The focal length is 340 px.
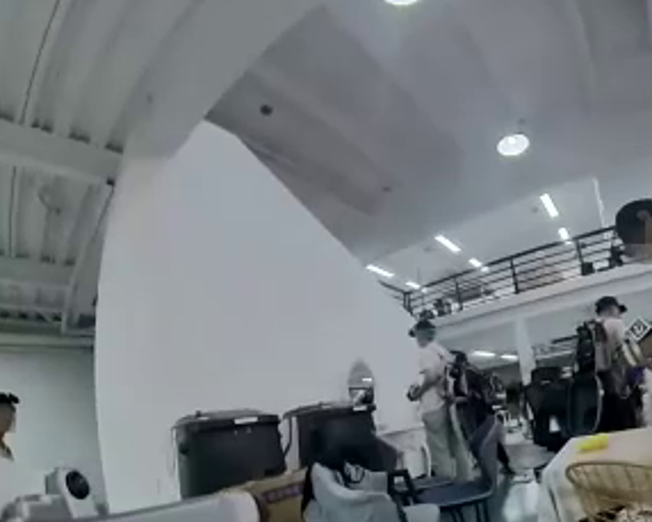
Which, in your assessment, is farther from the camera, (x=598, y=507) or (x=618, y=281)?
(x=618, y=281)

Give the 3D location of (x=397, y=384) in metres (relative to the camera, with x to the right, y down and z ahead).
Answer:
(0.818, 1.481, 3.986)

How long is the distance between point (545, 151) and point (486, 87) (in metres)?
1.856

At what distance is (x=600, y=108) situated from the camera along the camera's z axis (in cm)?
482.8

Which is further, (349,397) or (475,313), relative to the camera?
(475,313)

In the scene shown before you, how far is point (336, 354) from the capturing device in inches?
136.54

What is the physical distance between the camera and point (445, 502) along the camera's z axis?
4.458 feet

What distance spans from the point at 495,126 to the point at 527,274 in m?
2.879

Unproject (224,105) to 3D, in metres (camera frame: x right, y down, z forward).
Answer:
(-1.772, -2.588, 6.216)

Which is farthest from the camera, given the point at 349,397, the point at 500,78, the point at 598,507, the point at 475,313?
the point at 475,313

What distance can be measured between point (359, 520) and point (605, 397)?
1.697 m

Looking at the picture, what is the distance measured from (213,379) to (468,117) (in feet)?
19.047

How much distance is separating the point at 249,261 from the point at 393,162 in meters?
4.848

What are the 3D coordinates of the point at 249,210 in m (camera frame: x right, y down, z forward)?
(-0.692, -0.457, 3.421)

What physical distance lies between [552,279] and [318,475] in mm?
6128

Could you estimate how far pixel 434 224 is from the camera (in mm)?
8267

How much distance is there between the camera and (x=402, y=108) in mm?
6044

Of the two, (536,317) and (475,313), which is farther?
(475,313)

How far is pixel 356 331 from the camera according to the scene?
390.3cm

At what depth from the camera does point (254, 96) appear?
608.8cm

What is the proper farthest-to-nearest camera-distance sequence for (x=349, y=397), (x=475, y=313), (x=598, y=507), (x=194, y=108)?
1. (x=475, y=313)
2. (x=349, y=397)
3. (x=194, y=108)
4. (x=598, y=507)

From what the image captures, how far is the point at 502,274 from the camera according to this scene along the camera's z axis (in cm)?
644.7

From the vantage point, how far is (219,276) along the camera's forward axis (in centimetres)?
283.6
